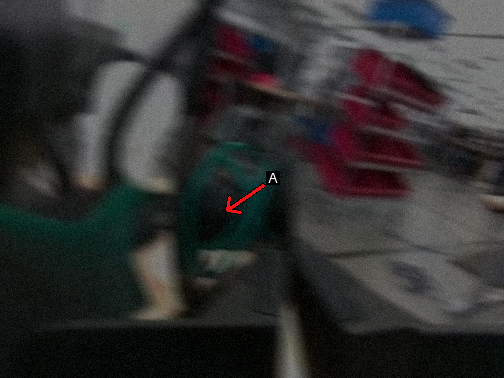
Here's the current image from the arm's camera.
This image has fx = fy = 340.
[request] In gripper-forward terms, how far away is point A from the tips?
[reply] Approx. 7 mm.
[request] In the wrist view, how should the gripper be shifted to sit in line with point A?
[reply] 20 mm left and 10 mm up.
